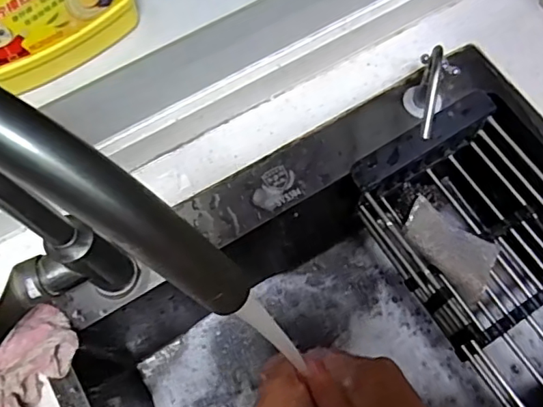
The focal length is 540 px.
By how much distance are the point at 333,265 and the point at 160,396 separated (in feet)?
0.953

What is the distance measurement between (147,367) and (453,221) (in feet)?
1.436

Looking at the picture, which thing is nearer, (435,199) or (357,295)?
(435,199)

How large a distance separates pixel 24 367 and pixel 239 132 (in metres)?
0.325

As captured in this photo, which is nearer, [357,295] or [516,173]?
[516,173]

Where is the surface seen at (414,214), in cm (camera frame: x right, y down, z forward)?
(16.9, 1.2, 63.1)

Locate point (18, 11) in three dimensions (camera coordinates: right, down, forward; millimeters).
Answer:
(-190, -144, 414)

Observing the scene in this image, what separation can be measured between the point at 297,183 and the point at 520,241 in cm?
28.5

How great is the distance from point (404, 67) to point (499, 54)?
122 millimetres

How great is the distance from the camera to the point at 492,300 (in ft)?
2.053

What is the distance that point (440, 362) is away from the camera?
2.336 feet

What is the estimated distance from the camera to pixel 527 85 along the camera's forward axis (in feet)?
2.089

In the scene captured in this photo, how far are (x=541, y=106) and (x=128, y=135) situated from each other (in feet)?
1.551

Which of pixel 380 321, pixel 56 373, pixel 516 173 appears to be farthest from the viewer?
pixel 380 321

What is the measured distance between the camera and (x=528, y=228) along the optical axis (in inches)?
25.76

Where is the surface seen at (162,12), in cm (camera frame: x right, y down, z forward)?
(-10.6, -18.7, 53.4)

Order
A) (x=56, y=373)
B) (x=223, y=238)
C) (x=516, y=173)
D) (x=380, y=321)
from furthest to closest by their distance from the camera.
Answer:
(x=380, y=321), (x=516, y=173), (x=223, y=238), (x=56, y=373)

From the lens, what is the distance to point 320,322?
2.428ft

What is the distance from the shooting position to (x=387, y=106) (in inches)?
25.08

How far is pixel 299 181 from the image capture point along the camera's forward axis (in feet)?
1.972

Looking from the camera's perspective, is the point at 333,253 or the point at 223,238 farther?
the point at 333,253

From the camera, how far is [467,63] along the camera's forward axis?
2.150 ft

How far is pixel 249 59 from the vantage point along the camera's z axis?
23.94 inches
